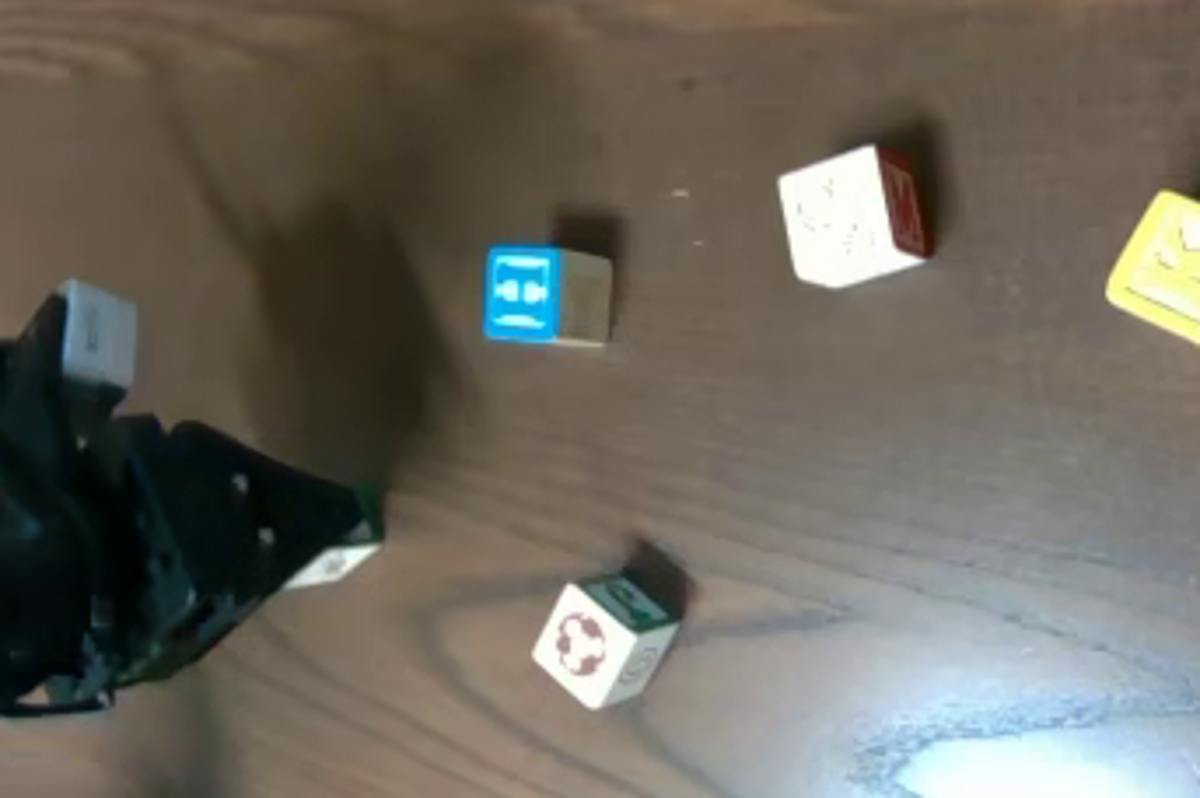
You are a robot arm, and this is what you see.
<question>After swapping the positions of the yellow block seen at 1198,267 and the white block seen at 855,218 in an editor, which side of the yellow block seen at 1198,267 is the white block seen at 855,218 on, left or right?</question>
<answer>right</answer>
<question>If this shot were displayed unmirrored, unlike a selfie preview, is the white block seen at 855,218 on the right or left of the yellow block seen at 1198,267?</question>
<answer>left</answer>
